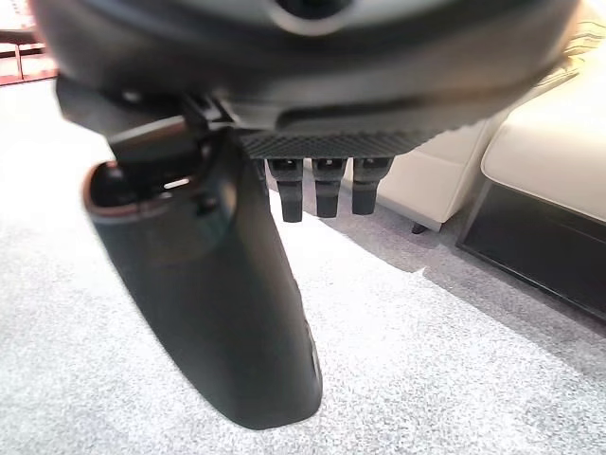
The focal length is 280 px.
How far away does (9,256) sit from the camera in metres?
0.728

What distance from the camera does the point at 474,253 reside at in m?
0.675

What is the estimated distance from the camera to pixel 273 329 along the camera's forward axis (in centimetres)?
6.5

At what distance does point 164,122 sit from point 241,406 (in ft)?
0.223

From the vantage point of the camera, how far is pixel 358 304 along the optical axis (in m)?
0.578

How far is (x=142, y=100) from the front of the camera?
0.166 ft

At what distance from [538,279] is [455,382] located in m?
0.328

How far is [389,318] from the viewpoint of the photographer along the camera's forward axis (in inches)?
21.69

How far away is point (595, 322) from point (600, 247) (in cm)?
15.0

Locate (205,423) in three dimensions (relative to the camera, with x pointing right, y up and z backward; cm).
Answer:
(-14.1, -27.3, -42.0)

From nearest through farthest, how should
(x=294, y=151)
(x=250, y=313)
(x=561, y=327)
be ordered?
1. (x=250, y=313)
2. (x=294, y=151)
3. (x=561, y=327)

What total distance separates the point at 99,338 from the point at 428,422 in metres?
0.579

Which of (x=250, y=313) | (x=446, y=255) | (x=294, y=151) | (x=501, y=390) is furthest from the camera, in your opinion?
(x=446, y=255)

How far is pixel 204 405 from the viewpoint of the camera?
1.446 feet

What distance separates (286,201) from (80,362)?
1.841ft

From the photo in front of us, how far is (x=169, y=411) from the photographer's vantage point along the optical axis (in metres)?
0.434

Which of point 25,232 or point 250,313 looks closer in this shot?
point 250,313

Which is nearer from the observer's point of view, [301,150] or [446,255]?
[301,150]

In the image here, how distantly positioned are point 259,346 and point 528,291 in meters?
0.734

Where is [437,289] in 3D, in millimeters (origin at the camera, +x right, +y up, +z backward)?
(291, -111, -608)

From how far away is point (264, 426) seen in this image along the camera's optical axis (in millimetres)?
79

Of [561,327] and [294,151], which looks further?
[561,327]

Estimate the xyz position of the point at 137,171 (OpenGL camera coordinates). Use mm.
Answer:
(-30, 12, -53)
